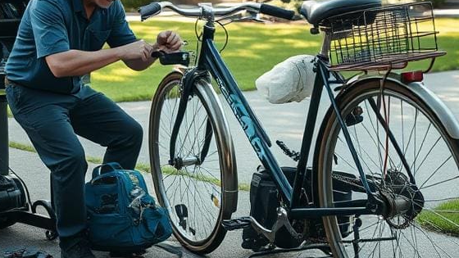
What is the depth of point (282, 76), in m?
4.613
